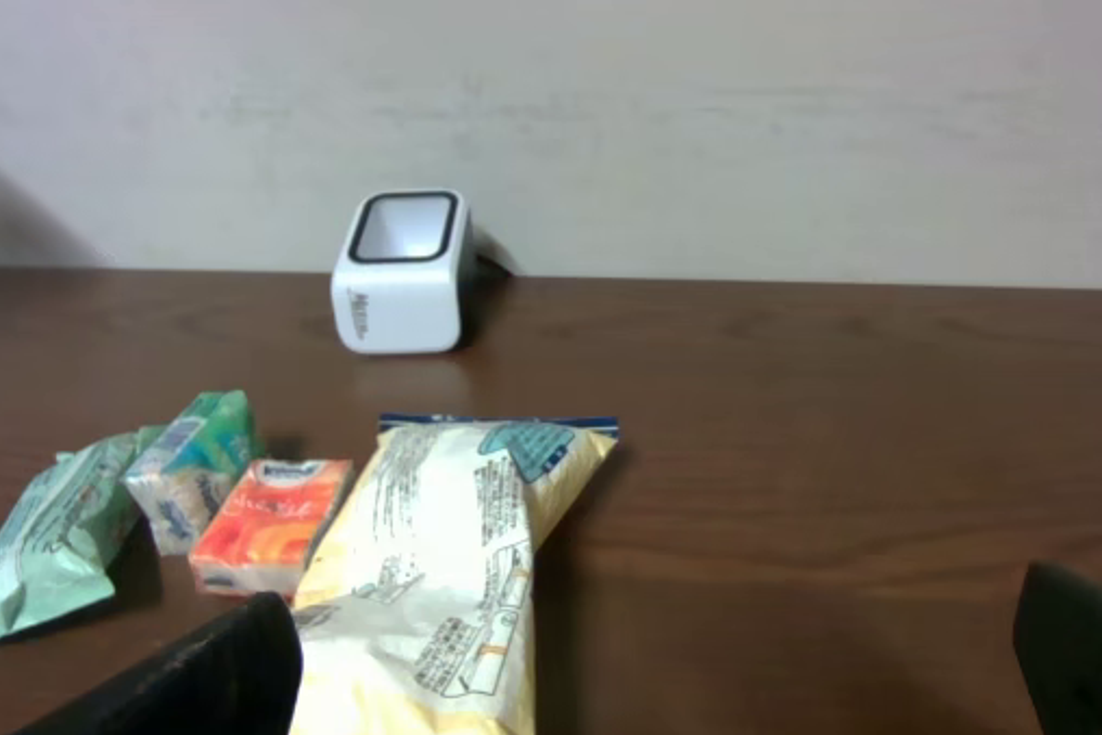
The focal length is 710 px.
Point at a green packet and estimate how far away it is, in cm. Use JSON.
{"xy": [35, 577], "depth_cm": 29.1}
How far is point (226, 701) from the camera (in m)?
0.075
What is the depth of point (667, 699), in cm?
27.0
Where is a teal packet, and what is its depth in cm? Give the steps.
Pixel: (185, 473)
Edges: (150, 521), (242, 392)
Apparent size = sqrt((242 - 150)^2 + (521 - 392)^2) = 158 px
True size ≈ 7.7 cm
Depth = focal length * true size / apparent size = 710 * 7.7 / 158 = 34.6 cm
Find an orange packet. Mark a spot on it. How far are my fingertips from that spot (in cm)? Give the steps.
Where the fingertips would meet: pixel (638, 645), depth ≈ 9.5 cm
Orange packet: pixel (283, 501), depth ≈ 32.9 cm
Forward = object depth - fingertip depth = 32.9 - 9.5 = 23.4 cm
Right of the fingertips ≈ -16.8 cm
Down from the fingertips ≈ 1.9 cm
Total distance = sqrt(forward^2 + right^2 + down^2) = sqrt(23.4^2 + (-16.8)^2 + 1.9^2) = 28.9 cm
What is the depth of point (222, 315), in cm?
57.4
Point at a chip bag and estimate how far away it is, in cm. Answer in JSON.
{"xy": [413, 599], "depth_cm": 26.2}
